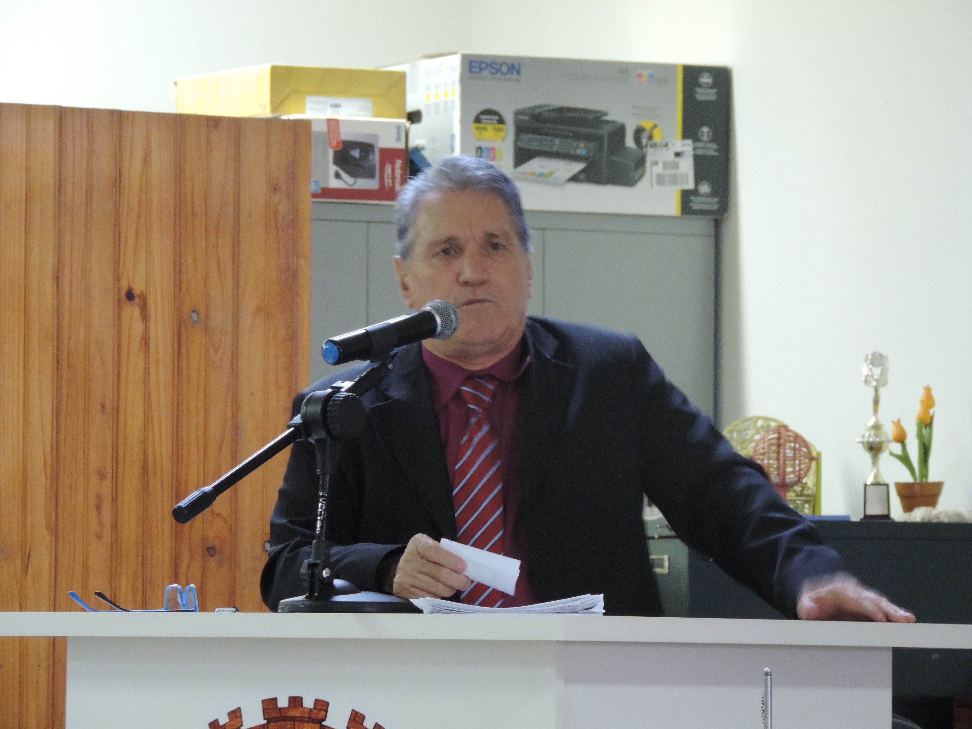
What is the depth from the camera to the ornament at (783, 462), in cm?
1278.0
